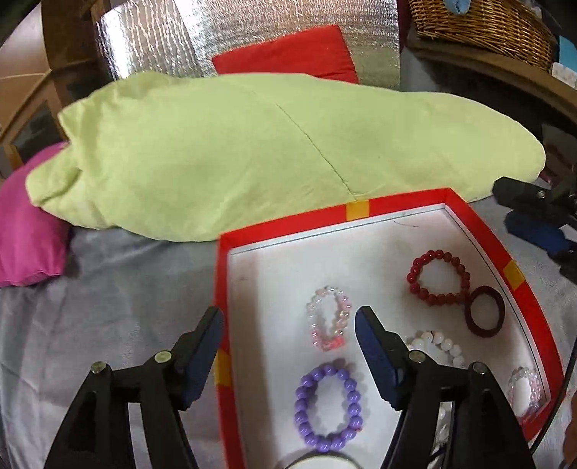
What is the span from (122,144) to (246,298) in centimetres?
21.1

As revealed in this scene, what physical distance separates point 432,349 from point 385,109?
24.4cm

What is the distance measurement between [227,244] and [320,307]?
0.353ft

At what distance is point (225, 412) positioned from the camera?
0.117m

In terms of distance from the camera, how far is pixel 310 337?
0.167 meters

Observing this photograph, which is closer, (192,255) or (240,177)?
(240,177)

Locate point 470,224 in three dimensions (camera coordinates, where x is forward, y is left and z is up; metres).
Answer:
(0.200, -0.198, 0.014)

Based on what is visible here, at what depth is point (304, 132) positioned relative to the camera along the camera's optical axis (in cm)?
21.4

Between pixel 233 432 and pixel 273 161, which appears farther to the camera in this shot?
pixel 273 161

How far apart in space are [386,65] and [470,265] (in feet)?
2.507

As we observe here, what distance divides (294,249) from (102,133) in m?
0.273

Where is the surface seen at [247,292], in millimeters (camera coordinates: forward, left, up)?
(204, 37, -51)

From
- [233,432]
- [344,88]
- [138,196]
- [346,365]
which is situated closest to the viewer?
[233,432]

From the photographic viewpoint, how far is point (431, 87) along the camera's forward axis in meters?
0.681

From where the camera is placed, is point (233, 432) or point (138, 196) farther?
point (138, 196)

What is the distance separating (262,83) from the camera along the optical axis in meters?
0.218

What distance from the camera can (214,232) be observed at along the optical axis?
25.5 cm

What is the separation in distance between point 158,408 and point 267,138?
218 millimetres

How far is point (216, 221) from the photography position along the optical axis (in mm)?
247

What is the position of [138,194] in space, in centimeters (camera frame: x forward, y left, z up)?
(20.5, 15.4, 4.4)

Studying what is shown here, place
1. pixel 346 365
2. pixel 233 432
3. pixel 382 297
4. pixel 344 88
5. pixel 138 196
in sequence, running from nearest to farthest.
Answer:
pixel 233 432, pixel 346 365, pixel 382 297, pixel 138 196, pixel 344 88

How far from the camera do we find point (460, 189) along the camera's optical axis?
229mm

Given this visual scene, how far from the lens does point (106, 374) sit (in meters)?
0.054
